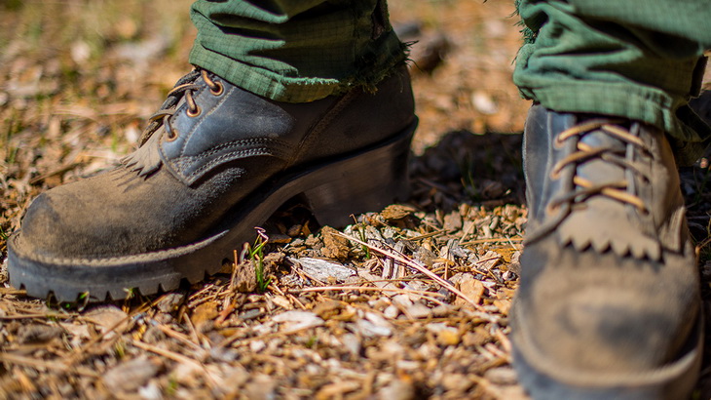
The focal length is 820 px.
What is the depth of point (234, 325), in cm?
53.7
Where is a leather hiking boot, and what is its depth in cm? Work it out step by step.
Pixel: (212, 186)
Edge pixels: (8, 265), (411, 110)
Size in pixels = √((411 - 8)² + (265 - 110)²) = 432 px
Real size ≈ 29.6 cm
Depth = focal length × real size / size in pixels = 820 × 29.6 / 432 = 56.2 cm
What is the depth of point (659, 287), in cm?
46.2
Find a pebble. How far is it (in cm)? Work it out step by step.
Pixel: (130, 375)
Edge pixels: (105, 383), (157, 365)
Size in pixels = √((157 - 105)² + (383 - 365)²) = 55 px
Real size ≈ 3.3 cm
Depth = focal length × real size / size in pixels = 820 × 3.3 / 55 = 49.2 cm
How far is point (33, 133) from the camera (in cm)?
77.9
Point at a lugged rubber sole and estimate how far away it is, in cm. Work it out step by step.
Pixel: (230, 235)
Edge pixels: (28, 294), (405, 168)
Size in pixels = √((405 - 28)² + (294 - 168)²) = 397 px
Real size ≈ 28.2 cm
Depth = focal length × real size / size in pixels = 820 × 28.2 / 397 = 58.2 cm
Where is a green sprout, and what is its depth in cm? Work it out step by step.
Pixel: (259, 260)
Edge pixels: (257, 227), (261, 292)
Size in pixels = √((261 - 257)² + (292 - 227)²) = 65 px
Real size ≈ 4.6 cm
Depth = focal length × real size / size in pixels = 820 × 4.6 / 65 = 58.0 cm
